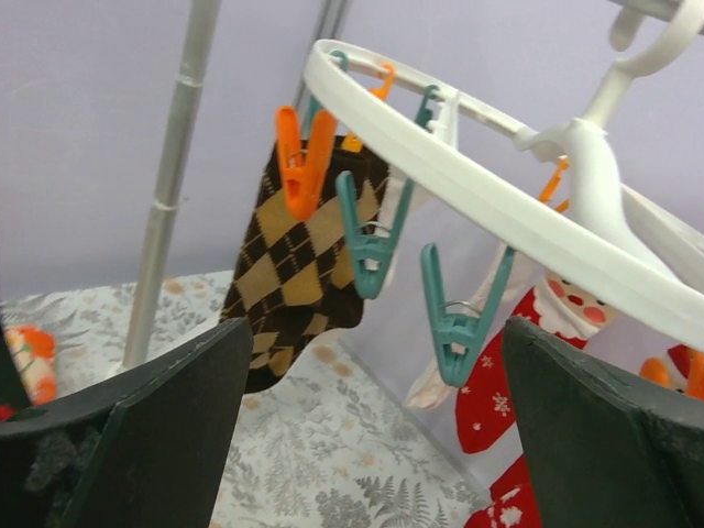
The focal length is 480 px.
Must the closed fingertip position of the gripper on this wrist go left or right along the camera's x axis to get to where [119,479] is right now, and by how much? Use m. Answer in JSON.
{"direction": "left", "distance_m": 0.044}

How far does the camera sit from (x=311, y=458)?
0.578 m

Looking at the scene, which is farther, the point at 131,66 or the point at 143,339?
the point at 131,66

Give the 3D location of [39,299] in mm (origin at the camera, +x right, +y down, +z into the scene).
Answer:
(-413, 47, 644)

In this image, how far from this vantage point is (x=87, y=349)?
1.978ft

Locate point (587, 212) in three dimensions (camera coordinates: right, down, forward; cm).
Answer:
(10.3, -2.2, 20.3)

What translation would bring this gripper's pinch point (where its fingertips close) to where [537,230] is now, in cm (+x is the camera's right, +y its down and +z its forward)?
(5.3, -3.1, 0.2)

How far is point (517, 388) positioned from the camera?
0.426 feet

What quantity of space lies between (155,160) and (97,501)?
692 mm

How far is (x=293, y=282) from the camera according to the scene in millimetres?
374

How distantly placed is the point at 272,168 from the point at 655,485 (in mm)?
283

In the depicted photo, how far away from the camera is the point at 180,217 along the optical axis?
0.775 meters

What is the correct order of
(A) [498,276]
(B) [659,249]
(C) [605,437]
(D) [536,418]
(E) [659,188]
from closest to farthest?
(C) [605,437], (D) [536,418], (A) [498,276], (B) [659,249], (E) [659,188]

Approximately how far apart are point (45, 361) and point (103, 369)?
0.071 m

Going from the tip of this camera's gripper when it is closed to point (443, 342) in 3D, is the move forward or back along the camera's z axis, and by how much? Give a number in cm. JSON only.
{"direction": "forward", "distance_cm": 3.4}

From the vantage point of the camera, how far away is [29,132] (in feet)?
1.885

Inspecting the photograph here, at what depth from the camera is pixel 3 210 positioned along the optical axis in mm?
606

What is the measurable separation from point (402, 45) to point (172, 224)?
409mm

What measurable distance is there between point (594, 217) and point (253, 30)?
614mm

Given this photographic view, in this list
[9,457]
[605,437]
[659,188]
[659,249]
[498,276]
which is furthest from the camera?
[659,188]

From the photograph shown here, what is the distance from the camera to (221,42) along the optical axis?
2.144 ft

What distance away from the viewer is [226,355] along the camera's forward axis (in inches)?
5.05

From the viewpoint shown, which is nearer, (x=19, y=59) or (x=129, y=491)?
(x=129, y=491)

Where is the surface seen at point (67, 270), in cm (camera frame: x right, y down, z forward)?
(-40.6, 0.9, 69.7)

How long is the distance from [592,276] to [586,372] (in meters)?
0.063

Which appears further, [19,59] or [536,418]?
[19,59]

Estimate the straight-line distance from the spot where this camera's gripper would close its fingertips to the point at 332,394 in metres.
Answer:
0.560
